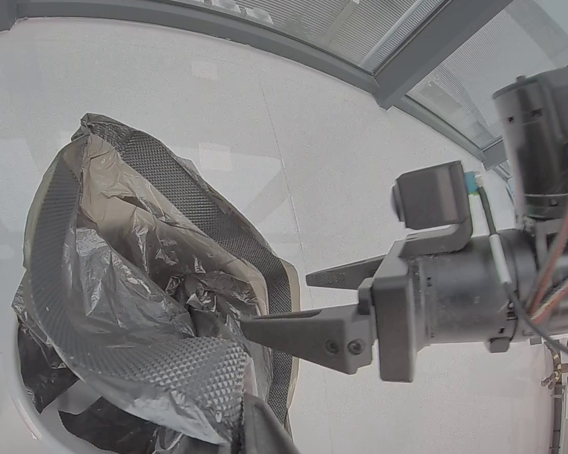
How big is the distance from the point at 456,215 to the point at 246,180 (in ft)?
1.684

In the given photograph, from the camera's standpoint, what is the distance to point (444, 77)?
4.089 feet

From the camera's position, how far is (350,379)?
53.7 centimetres

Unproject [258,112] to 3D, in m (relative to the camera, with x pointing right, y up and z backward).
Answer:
(-0.062, 0.322, -0.727)

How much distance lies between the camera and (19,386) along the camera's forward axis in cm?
11.1

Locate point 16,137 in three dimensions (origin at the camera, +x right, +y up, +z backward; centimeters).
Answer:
(-51.6, 20.3, -35.5)

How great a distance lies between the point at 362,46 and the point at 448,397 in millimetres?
1344

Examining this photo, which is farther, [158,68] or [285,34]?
[285,34]

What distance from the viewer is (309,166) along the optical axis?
0.740m

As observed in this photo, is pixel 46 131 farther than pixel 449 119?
No

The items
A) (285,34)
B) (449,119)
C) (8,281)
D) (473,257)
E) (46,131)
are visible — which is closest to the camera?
(473,257)

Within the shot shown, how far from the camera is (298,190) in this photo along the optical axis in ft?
2.223

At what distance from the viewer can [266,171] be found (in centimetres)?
64.7

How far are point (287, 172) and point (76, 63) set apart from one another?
0.614 m

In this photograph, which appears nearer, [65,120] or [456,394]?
[65,120]

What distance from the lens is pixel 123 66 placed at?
55.7 centimetres

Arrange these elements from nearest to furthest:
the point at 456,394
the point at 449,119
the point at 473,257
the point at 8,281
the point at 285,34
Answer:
the point at 473,257, the point at 8,281, the point at 456,394, the point at 285,34, the point at 449,119

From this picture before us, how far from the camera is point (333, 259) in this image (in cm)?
65.1

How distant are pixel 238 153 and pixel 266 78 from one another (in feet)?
1.238

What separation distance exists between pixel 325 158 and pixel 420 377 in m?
0.684

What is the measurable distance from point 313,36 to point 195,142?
29.69 inches

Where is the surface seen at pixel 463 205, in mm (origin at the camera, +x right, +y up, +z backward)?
(92, 13, -128)

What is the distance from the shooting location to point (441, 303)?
0.402 ft
